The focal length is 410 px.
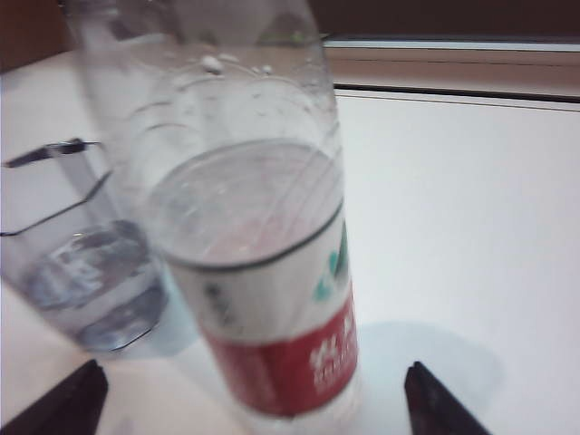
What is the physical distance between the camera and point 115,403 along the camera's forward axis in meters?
0.220

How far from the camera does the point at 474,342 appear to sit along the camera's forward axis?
22.0 cm

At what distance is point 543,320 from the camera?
0.225m

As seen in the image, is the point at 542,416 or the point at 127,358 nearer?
the point at 542,416

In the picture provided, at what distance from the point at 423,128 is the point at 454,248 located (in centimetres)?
16.6

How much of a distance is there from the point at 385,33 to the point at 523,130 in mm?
275

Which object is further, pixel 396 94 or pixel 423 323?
pixel 396 94

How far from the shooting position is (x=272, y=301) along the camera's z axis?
0.115 metres

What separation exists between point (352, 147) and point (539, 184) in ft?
0.515

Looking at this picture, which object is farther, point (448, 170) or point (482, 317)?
point (448, 170)

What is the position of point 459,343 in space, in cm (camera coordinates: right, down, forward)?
(8.7, 6.8, 22.0)

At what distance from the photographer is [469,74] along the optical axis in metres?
0.481

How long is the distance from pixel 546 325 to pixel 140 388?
222mm

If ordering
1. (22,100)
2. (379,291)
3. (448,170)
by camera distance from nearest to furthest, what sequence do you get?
(379,291) → (448,170) → (22,100)

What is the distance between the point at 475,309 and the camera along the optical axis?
236mm

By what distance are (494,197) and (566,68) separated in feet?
0.870

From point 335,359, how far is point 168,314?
5.81 inches

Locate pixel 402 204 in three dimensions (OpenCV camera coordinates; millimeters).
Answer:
(82, -9, 316)

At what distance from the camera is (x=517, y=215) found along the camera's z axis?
29.0 cm

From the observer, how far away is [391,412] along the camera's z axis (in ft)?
0.648

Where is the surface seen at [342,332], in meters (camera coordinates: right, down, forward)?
(0.016, 0.041, 0.144)

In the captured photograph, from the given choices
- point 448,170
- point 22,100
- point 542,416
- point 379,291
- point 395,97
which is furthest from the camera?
point 22,100

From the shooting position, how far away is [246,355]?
133 mm
